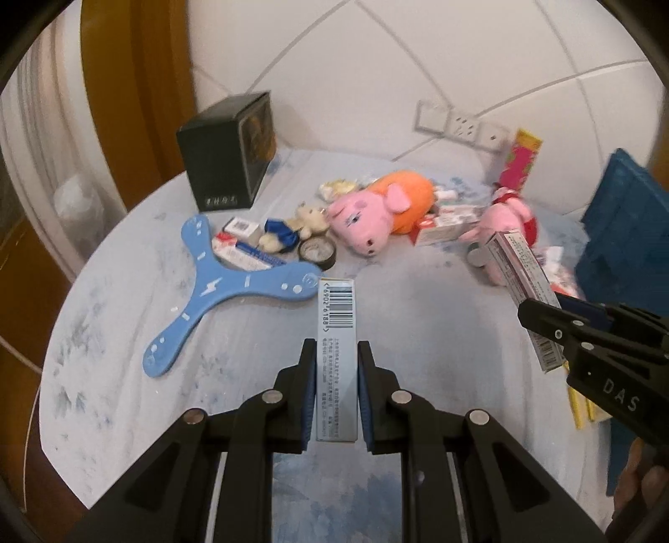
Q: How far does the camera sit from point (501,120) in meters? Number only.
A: 0.446
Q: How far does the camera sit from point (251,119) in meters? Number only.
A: 0.369
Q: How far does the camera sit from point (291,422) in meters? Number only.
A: 0.067
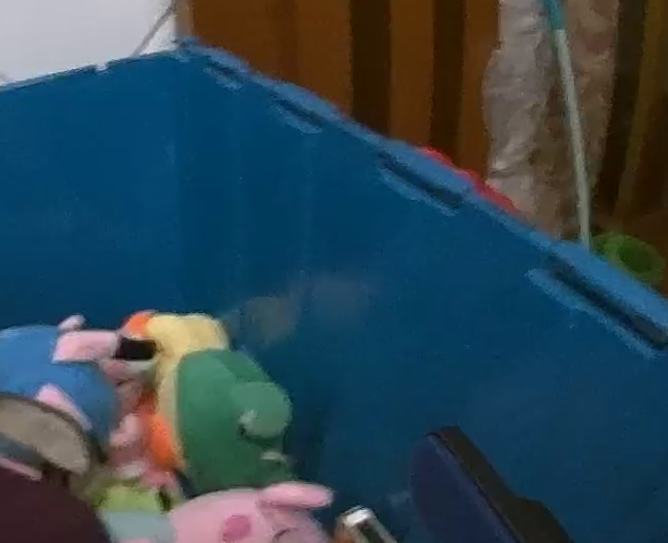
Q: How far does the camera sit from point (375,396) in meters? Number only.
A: 0.381
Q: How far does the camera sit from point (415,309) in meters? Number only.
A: 0.333
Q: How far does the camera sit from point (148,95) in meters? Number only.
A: 0.546
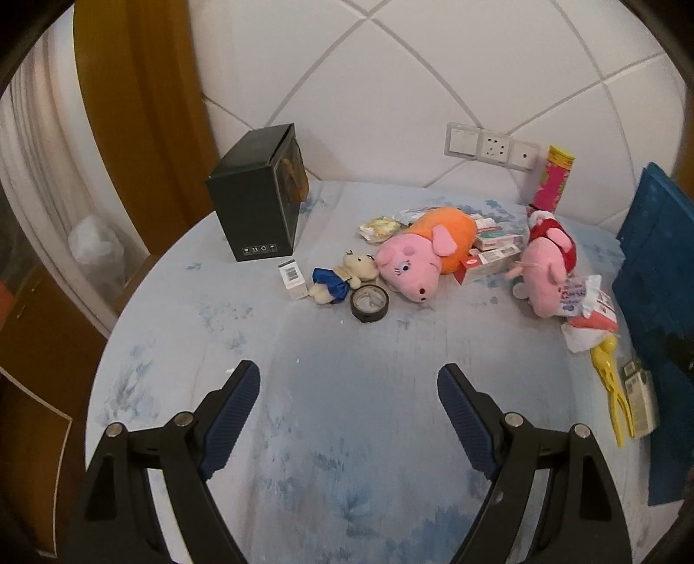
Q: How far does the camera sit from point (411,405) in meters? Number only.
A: 0.295
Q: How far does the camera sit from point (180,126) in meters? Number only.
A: 0.481
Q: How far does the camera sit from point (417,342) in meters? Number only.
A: 0.351
